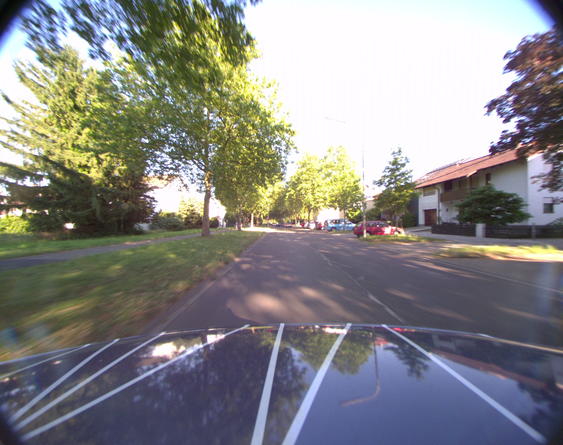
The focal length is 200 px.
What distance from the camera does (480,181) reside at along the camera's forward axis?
1936cm

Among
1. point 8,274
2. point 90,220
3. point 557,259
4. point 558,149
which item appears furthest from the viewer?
point 90,220

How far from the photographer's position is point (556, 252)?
7.92m

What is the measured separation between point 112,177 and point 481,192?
1392 inches

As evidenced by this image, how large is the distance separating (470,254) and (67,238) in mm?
30963

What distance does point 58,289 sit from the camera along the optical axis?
4350 millimetres

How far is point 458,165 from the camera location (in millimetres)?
25511

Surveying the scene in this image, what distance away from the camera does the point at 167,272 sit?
5875 mm

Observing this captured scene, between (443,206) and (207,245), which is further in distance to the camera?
(443,206)

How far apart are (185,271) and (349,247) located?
9.30 m

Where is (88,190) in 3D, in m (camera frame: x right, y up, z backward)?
(-20.29, 3.53, -20.70)

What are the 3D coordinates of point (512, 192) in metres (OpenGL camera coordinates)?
(19.40, 2.70, -16.69)

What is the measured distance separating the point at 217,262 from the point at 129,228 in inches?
1011

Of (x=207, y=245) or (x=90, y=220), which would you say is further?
(x=90, y=220)

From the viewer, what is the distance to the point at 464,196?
64.1 ft

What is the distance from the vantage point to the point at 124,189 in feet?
80.1

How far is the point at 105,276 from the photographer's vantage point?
5.55 meters

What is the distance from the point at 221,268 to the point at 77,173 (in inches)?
897

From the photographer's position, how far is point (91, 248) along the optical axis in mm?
11365

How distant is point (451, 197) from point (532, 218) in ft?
20.3

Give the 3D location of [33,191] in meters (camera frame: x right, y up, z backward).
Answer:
(-22.40, 2.96, -17.81)

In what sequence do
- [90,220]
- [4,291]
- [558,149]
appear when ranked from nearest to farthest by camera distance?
1. [4,291]
2. [558,149]
3. [90,220]
